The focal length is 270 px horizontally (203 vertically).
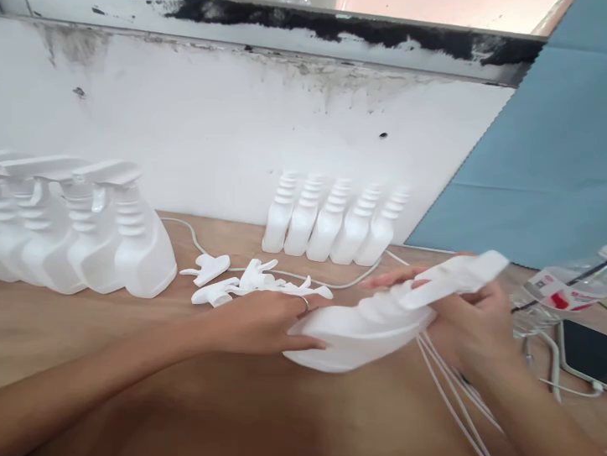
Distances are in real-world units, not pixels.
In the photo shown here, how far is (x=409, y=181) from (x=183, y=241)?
0.496 metres

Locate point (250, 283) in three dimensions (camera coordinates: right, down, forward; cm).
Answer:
(-8.9, 12.1, 42.8)

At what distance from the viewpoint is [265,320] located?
0.791 feet

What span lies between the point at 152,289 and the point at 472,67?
69.2 cm

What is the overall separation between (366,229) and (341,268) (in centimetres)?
11.5

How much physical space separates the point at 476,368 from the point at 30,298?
56.9cm

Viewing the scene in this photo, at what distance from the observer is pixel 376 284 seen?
0.231 meters

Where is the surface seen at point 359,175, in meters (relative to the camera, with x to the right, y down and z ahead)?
(0.113, -0.142, 0.570)

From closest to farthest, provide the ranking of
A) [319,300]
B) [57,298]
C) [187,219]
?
[319,300], [57,298], [187,219]

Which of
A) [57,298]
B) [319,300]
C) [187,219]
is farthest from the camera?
[187,219]

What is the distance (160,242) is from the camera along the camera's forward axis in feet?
1.249

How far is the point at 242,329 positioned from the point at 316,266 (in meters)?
0.305

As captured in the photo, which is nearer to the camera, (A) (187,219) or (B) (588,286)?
(B) (588,286)

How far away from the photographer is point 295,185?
1.579 ft

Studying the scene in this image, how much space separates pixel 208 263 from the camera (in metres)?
0.448

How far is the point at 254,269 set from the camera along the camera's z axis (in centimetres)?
45.0

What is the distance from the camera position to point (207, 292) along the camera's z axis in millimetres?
392

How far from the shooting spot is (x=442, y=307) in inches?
7.68

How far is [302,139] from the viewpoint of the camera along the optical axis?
52.5 centimetres

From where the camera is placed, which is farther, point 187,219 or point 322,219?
point 187,219

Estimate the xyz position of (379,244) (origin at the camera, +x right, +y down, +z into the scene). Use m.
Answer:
(0.145, 0.044, 0.528)

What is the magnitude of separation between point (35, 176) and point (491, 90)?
642 mm

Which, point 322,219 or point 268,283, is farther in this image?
point 322,219
